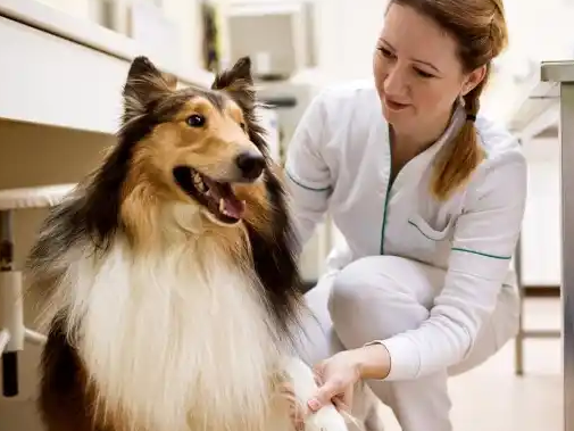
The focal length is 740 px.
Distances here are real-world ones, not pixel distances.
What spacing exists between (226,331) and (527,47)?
385 cm

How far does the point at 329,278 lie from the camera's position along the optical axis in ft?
5.34

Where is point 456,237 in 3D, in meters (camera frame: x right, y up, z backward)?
(0.32, -0.04, -1.37)

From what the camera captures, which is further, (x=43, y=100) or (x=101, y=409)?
(x=43, y=100)

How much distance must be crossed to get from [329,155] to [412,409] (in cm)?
52

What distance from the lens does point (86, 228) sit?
1.03m

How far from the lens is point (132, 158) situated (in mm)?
1016

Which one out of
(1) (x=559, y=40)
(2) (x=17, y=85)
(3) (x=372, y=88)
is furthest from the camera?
(1) (x=559, y=40)

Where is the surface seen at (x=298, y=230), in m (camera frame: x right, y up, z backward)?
(0.02, -0.03, -1.29)

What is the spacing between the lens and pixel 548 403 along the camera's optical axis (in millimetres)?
2055

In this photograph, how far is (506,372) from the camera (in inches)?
95.6

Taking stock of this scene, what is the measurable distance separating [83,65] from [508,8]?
11.7 feet

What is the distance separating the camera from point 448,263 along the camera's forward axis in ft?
4.86

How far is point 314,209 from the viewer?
5.11 ft

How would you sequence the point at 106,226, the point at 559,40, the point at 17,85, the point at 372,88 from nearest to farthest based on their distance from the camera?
1. the point at 106,226
2. the point at 17,85
3. the point at 372,88
4. the point at 559,40

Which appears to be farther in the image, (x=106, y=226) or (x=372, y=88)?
(x=372, y=88)

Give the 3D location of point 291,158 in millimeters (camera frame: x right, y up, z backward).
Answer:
(10, 119, -1556)

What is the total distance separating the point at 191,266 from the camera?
40.5 inches

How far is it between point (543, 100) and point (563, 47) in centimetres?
324

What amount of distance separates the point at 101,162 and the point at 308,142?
0.55 metres

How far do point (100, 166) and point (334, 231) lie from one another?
9.24ft

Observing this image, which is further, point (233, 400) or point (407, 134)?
point (407, 134)

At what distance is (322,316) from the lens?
1.53 m
